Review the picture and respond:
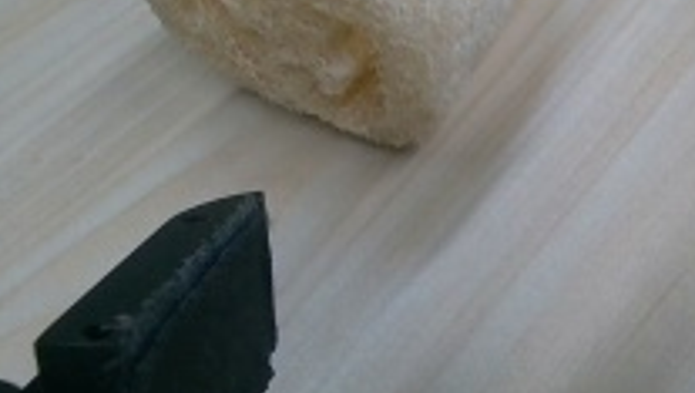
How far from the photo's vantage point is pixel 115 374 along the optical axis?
0.067m

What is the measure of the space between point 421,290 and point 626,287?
4.1 cm

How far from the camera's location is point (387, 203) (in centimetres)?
15.5

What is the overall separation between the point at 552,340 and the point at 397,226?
1.55 inches

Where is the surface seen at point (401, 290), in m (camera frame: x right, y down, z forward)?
(0.011, 0.019, 0.145)

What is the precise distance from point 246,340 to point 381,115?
0.066 m

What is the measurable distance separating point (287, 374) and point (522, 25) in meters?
0.097

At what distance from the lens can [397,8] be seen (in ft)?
0.388

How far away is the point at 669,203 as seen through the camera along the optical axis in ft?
0.472

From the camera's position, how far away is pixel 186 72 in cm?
18.1

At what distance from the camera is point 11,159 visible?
0.577 feet

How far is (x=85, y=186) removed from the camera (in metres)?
0.169

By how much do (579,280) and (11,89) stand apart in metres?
0.137

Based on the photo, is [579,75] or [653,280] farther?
[579,75]

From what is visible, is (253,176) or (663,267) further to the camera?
(253,176)

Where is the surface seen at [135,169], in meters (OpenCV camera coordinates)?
(-0.044, -0.006, 0.169)

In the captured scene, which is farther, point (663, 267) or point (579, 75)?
point (579, 75)

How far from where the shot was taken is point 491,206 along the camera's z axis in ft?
0.494

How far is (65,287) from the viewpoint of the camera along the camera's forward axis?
0.158 m

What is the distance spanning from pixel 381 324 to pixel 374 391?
13 millimetres

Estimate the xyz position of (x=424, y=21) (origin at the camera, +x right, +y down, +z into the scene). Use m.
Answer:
(0.013, -0.029, 0.122)
